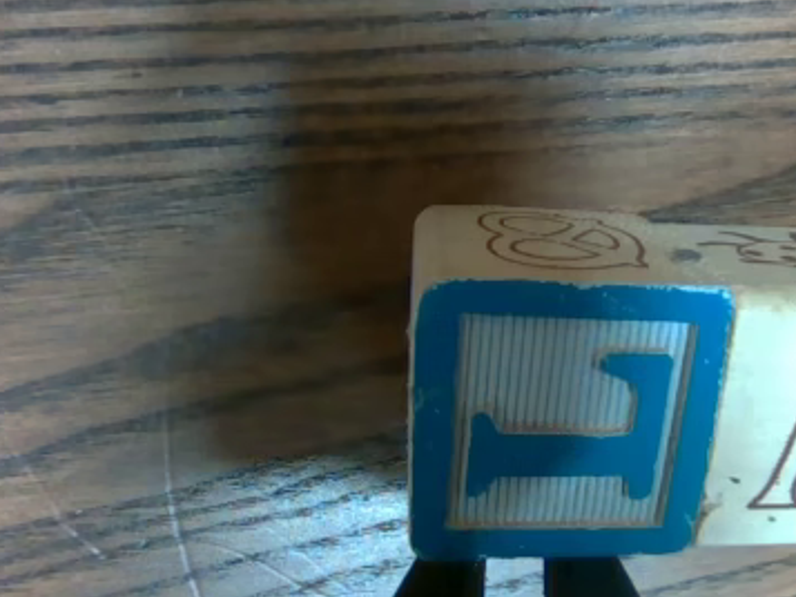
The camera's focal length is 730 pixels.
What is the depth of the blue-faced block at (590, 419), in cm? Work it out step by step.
Real span ≈ 2.9 cm
Edges: (413, 419), (714, 419)
Span in the image = 714 − 413 = 301 px
Distance from the camera = focal length × real span / span in the image = 730 × 2.9 / 301 = 7.0 cm
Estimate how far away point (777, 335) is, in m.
0.069
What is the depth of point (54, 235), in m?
0.087
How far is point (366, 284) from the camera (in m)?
0.094
